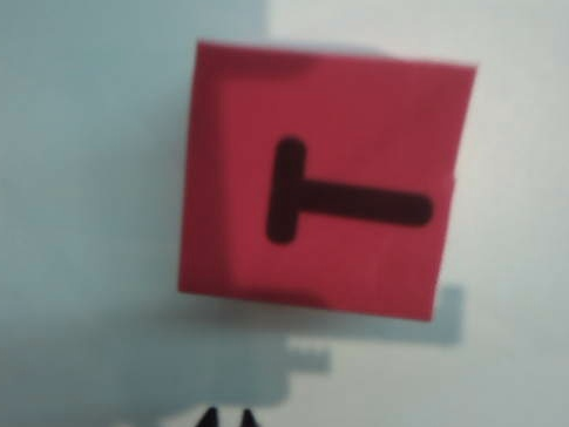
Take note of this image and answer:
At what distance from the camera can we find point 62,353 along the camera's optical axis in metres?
0.168

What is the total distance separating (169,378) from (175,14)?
0.353 feet

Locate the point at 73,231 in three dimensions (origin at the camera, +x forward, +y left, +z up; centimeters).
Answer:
(15.8, 6.3, -0.5)

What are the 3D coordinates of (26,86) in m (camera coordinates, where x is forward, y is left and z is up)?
(0.149, 0.072, 0.035)

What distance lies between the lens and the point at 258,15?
0.140 meters

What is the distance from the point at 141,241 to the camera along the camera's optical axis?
0.157 metres

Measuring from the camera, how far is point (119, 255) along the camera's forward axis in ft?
0.520

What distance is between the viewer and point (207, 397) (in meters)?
0.168

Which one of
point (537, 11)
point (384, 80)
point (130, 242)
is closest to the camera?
point (384, 80)

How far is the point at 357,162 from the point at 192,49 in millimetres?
70

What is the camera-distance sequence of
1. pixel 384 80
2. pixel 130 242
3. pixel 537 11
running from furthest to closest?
pixel 130 242, pixel 537 11, pixel 384 80

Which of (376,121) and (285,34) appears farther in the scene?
(285,34)

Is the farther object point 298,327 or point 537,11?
point 298,327

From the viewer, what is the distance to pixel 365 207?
97 mm

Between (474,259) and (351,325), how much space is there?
0.131 feet

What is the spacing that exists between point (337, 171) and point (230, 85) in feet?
0.081

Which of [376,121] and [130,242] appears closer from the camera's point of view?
[376,121]

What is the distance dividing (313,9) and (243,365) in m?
0.105

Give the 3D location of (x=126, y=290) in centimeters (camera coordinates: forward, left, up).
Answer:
(16.1, 4.8, -2.3)

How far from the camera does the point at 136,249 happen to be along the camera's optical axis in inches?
6.21

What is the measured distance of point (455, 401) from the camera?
0.530 feet

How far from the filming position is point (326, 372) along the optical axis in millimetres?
162

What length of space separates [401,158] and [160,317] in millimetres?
99
